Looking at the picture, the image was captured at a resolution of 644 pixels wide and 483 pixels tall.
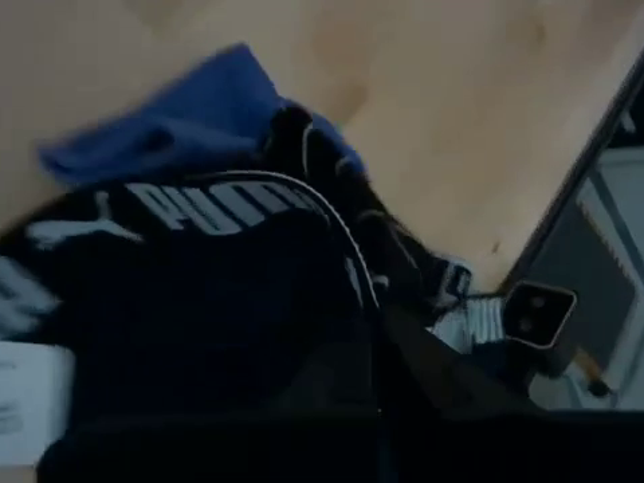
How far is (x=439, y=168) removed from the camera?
26.3cm

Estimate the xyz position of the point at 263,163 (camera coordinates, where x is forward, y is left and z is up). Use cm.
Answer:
(18.3, 2.4, 3.3)

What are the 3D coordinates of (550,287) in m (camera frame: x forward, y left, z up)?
(0.273, -0.147, -0.030)

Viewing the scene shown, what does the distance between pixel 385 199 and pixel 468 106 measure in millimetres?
88

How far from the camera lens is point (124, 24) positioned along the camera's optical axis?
174 mm

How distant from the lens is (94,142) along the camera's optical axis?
0.17m

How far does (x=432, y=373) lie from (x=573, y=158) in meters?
0.33

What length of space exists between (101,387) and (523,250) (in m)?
0.28

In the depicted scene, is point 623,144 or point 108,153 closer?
point 108,153

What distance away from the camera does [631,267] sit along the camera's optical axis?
1.97m

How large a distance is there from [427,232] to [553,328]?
9.5 centimetres

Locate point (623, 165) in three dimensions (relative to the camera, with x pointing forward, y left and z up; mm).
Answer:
(1872, -1341, 338)

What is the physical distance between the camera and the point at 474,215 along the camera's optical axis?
0.920 feet

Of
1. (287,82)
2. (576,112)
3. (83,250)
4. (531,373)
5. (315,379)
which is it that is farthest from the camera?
(576,112)

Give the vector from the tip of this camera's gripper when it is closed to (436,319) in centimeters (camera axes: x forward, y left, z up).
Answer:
(11.8, -4.7, -2.1)

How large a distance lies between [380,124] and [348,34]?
0.05 m

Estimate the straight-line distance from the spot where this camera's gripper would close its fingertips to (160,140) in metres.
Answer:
0.12

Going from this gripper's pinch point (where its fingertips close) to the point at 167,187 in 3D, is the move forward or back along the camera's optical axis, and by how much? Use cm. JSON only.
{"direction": "forward", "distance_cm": 6.2}

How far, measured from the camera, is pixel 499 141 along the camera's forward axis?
287 mm

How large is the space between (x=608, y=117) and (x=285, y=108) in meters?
0.30

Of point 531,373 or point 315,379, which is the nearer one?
point 315,379

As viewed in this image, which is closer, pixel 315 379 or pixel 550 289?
pixel 315 379

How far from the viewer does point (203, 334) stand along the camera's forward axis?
0.18m

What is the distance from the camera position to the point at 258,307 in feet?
0.60

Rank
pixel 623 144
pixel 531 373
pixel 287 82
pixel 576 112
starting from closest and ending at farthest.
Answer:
pixel 287 82 → pixel 531 373 → pixel 576 112 → pixel 623 144

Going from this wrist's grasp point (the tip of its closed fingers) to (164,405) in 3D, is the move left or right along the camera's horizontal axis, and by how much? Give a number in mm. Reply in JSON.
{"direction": "left", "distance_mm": 77}

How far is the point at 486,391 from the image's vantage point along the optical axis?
62 millimetres
